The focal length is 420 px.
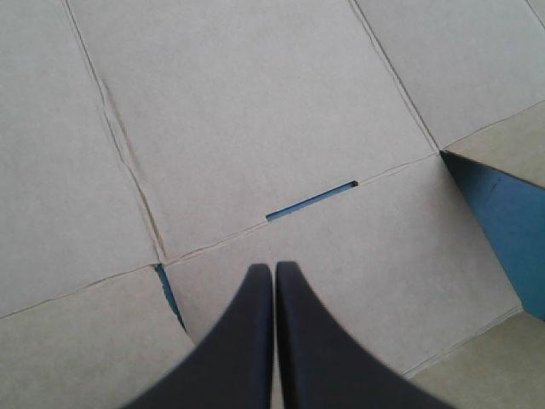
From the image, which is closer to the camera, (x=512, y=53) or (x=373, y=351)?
(x=373, y=351)

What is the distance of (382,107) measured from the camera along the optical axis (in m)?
0.27

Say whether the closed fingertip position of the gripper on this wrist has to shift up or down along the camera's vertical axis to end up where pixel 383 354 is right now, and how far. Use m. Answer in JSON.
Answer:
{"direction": "down", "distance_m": 0.059}

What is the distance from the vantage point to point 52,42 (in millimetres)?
240

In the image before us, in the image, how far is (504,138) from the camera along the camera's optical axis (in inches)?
10.15

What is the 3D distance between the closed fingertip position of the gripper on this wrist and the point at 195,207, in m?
0.12

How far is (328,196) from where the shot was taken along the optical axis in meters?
0.25

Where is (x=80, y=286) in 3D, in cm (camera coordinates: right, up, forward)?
(-9.1, -5.0, 20.4)

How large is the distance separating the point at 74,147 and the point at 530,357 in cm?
26.2

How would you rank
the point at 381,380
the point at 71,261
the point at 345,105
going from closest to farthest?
the point at 381,380
the point at 71,261
the point at 345,105

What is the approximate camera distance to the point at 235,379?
0.07 meters

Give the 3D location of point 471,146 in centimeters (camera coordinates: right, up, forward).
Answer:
(12.4, 2.3, 26.1)

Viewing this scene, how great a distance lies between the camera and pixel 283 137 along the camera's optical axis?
25.2 cm

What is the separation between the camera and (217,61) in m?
0.26

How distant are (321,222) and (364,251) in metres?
0.03

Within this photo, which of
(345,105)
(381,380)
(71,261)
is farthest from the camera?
(345,105)

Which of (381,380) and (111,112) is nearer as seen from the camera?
(381,380)

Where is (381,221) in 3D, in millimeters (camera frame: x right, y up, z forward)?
(66, -22, 248)

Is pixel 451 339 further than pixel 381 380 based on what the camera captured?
Yes

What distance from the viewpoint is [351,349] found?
0.07m

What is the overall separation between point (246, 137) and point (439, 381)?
0.17 meters

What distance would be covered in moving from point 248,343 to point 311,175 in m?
0.18

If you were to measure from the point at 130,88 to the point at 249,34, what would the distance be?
0.271 feet

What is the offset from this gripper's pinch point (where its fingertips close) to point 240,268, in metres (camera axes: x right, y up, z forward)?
(-0.017, -0.014, 0.103)

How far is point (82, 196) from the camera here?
21.7 centimetres

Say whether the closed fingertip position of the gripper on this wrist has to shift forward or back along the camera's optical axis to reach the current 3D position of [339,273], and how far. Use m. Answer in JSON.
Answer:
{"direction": "forward", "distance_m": 0.113}

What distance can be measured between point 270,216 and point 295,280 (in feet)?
0.44
